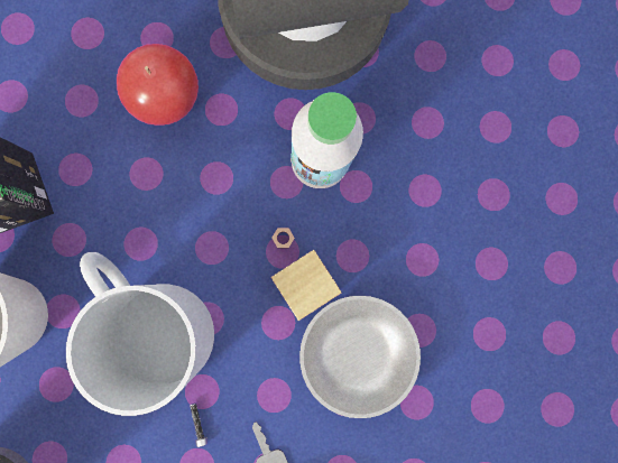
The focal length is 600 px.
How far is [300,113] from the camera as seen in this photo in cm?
40.7

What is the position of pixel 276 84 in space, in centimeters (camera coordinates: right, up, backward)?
(-2.8, 12.4, -50.5)

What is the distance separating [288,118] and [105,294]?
8.43 inches

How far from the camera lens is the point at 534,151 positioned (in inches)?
20.23

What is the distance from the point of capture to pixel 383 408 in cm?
46.9

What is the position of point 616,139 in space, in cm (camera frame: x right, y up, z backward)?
(26.5, 7.9, -51.7)

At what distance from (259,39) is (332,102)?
0.460 feet

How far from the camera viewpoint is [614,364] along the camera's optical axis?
0.502 metres

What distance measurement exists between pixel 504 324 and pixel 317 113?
0.836ft

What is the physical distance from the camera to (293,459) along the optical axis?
48.7 cm

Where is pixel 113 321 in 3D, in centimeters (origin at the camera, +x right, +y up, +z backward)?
(-15.5, -7.1, -47.7)

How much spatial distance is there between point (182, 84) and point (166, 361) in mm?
220

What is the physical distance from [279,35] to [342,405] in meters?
0.298

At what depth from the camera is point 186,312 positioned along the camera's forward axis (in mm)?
402

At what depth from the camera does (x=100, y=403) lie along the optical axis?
38.7 centimetres

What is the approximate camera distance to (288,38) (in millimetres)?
478

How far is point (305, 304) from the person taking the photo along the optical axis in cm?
45.8
